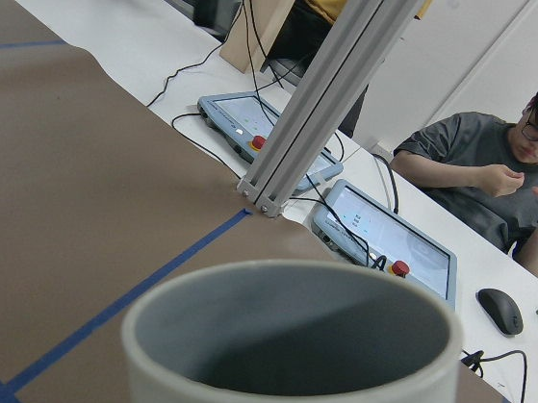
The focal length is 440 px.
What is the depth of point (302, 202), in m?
0.86
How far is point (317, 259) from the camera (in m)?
0.58
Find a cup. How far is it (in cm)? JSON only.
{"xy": [278, 360], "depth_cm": 15.8}
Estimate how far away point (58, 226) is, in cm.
43.2
